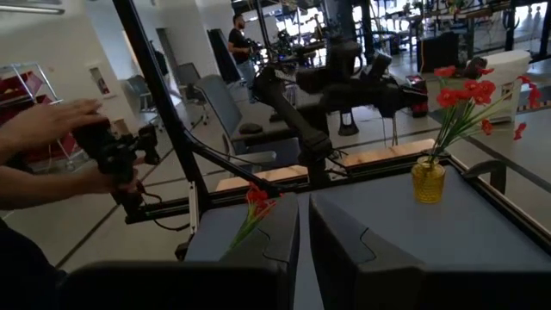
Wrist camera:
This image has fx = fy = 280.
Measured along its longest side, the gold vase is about 4.4 in.
